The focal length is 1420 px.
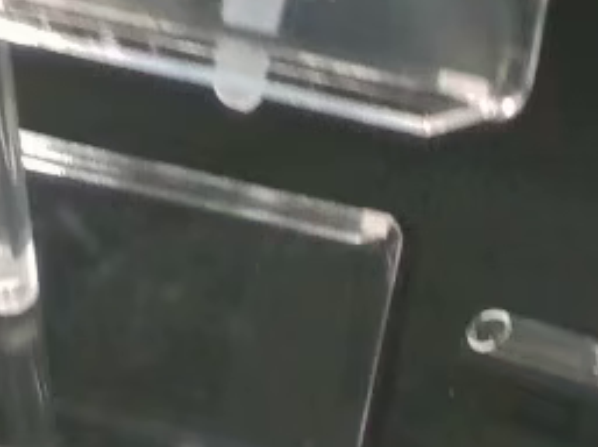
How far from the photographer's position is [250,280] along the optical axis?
1.260 ft

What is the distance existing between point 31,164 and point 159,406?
0.265 ft

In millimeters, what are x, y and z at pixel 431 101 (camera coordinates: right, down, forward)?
(19, -17, 201)

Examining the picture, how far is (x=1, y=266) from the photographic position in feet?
1.142

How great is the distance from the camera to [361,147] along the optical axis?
41.1cm

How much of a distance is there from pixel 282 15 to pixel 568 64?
0.246 m

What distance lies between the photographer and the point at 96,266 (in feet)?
1.248

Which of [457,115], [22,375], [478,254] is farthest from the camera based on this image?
[478,254]

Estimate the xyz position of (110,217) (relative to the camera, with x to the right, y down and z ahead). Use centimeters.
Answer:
(-5.2, -0.2, 38.8)

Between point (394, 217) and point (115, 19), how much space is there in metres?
0.206

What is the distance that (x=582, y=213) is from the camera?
408 mm

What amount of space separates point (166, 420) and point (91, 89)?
10.5 centimetres

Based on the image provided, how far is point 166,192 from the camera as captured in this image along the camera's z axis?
39.4cm

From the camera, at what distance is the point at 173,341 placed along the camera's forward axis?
37.3 centimetres

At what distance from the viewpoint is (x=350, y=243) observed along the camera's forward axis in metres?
0.393

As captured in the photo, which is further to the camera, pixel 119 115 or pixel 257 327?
pixel 119 115

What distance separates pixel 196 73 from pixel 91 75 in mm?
211

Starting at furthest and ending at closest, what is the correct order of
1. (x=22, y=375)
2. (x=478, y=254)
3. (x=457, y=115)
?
(x=478, y=254) > (x=22, y=375) > (x=457, y=115)

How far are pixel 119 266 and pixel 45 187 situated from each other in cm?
3.2

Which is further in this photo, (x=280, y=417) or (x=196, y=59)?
(x=280, y=417)

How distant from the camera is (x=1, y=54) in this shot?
28.1cm

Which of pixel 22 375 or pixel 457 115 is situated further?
pixel 22 375

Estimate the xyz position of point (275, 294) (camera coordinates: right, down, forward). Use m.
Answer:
(-0.006, 0.019, 0.383)
